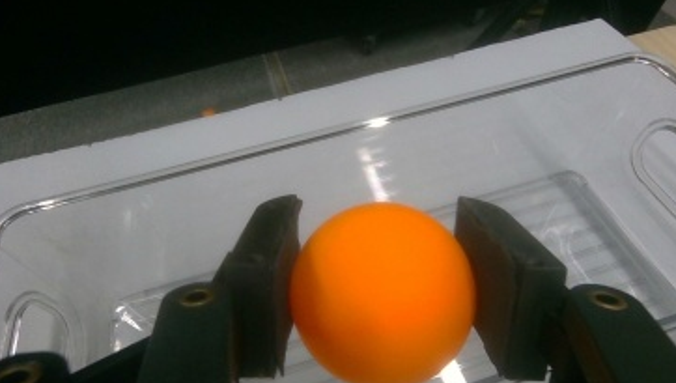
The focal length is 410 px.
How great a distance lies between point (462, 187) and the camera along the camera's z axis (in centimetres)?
21.7

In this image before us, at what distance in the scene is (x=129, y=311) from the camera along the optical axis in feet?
0.614

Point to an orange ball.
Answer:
[383,292]

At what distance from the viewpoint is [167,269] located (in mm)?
196

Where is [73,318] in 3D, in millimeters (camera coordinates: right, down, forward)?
(-105, 50, 158)

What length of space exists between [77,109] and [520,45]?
1312mm

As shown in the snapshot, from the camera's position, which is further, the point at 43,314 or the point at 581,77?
the point at 581,77

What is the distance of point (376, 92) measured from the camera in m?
0.271

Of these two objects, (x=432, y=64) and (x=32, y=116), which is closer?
(x=432, y=64)

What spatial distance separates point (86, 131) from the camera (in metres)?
1.175

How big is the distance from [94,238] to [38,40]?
0.969 meters

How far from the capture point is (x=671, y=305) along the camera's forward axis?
17.6 centimetres

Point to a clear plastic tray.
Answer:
[521,124]

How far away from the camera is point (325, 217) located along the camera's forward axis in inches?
8.33

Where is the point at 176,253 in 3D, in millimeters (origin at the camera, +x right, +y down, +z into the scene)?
(-80, 31, 201)

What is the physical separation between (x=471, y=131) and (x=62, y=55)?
39.85 inches

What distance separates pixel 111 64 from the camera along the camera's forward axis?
3.178 feet

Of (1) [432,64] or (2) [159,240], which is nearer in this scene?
(2) [159,240]

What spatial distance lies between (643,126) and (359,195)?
13.2 cm
